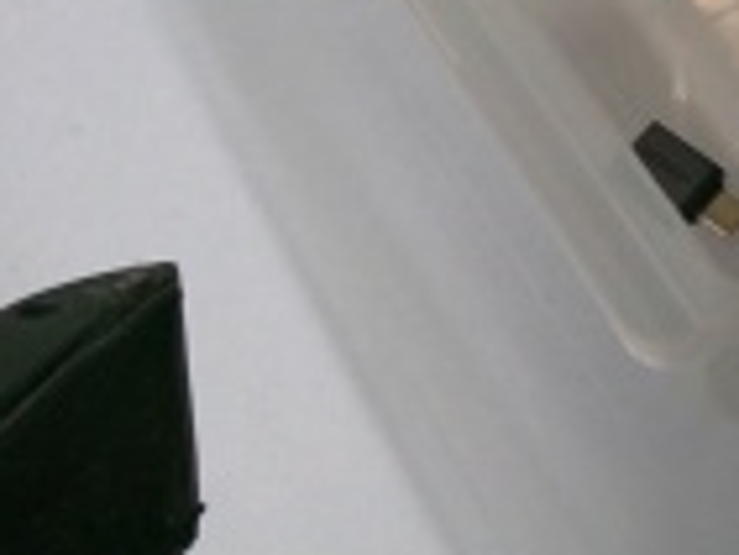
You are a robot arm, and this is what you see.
Give the depth of the spot at pixel (75,269) relative to the camera. (Unit: cm) Just the number.
Answer: 27.0
The spot at pixel (406,91) to the spot at pixel (379,337), how far? (Unit: cm) Just the number.
Answer: 6.0
What's the depth of the spot at pixel (379,337) in this frame? (Unit: cm) Just the number.
Answer: 25.0
Depth to the spot at pixel (406,91), please. (Unit: cm) Just the number.
Answer: 27.0
Straight-line distance, the spot at pixel (75,269) to the spot at pixel (715,49)? (Unit: cm) Just the number.
Answer: 15.2
At what distance from the camera does the spot at pixel (531,332) appear? (Unit: cm) Just the number.
Answer: 24.3
For this image, determine the depth of the spot at pixel (463,123). (Unit: cm) Just the number.
Answer: 26.4
What's the camera depth reading for the spot at pixel (715,49)? (Unit: cm) Just the number.
Answer: 25.7
